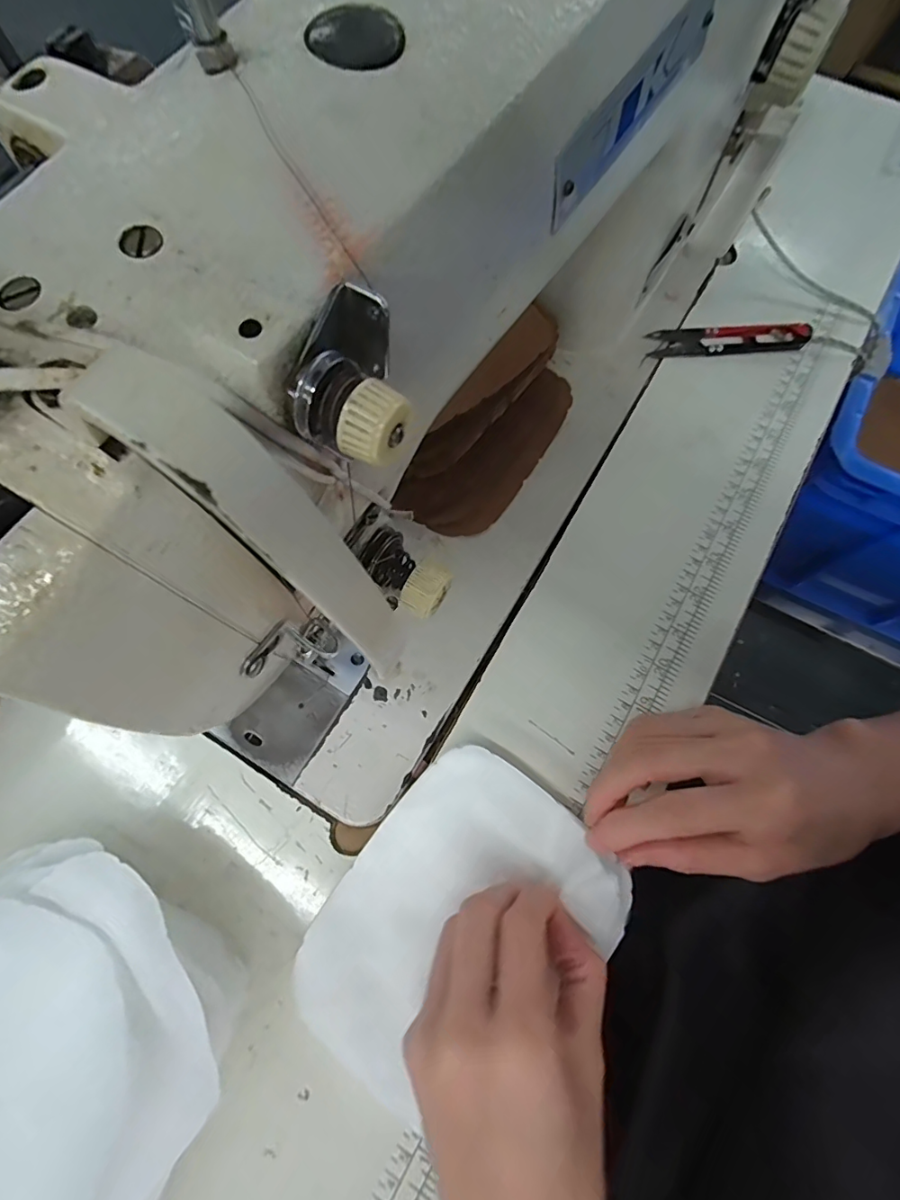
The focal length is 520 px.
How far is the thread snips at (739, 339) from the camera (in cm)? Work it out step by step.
Endpoints: (646, 340), (813, 329)
True size: about 11.2 cm
Size in pixels = sqrt((813 - 646)^2 + (340 - 329)^2) = 167 px
Depth = focal length * true size / size in pixels = 520 * 11.2 / 167 = 34.9 cm
